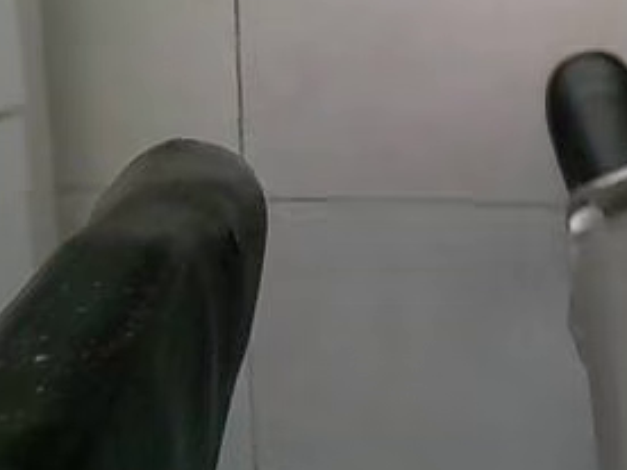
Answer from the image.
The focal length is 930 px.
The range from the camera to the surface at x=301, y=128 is 65 centimeters.
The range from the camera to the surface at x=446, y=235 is 65 centimeters.
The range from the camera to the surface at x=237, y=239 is 9 centimeters.
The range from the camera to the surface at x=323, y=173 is 66 centimeters.
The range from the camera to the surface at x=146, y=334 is 7 centimeters.
